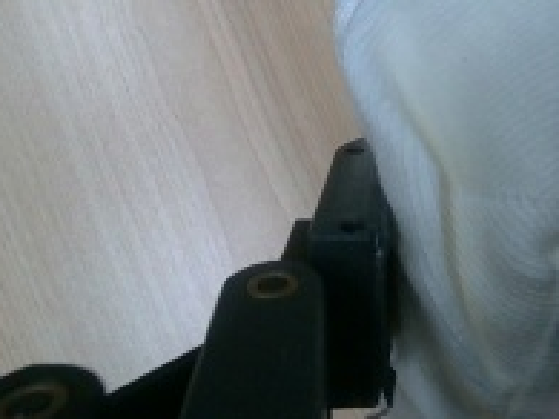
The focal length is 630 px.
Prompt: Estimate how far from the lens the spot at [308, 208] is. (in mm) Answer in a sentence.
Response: The camera sees the spot at [308, 208] at a depth of 225 millimetres.

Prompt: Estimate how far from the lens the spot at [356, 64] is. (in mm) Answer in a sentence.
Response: The camera sees the spot at [356, 64] at a depth of 87 millimetres.

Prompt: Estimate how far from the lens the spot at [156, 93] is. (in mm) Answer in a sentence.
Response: The camera sees the spot at [156, 93] at a depth of 229 millimetres.

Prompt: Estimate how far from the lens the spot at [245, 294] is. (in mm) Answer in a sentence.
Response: The camera sees the spot at [245, 294] at a depth of 75 millimetres.

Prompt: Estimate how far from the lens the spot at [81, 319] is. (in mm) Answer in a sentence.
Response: The camera sees the spot at [81, 319] at a depth of 237 millimetres.

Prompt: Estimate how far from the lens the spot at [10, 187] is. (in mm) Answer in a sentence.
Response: The camera sees the spot at [10, 187] at a depth of 237 millimetres.

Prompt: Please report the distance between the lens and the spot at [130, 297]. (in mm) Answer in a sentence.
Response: The spot at [130, 297] lies at roughly 234 millimetres from the camera.

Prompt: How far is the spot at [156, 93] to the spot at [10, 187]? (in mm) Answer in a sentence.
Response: The distance separating the spot at [156, 93] and the spot at [10, 187] is roughly 59 millimetres.

